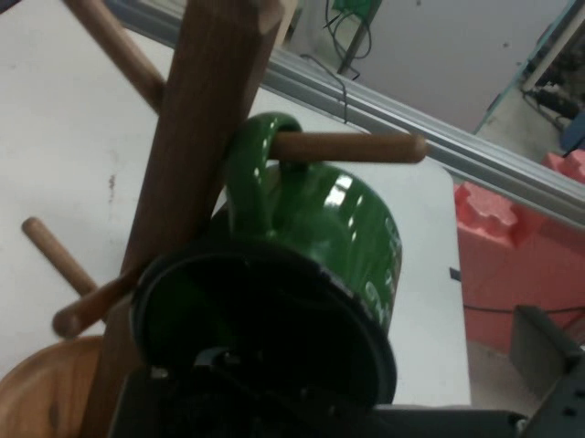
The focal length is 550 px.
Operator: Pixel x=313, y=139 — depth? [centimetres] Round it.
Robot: 17 centimetres
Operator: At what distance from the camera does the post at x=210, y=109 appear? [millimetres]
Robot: 170 millimetres
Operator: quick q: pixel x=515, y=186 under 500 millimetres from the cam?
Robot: no
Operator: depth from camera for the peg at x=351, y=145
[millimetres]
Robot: 166 millimetres
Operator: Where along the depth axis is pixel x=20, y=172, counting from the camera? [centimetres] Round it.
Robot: 51 centimetres
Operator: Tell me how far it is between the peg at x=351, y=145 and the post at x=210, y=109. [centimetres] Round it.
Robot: 4 centimetres
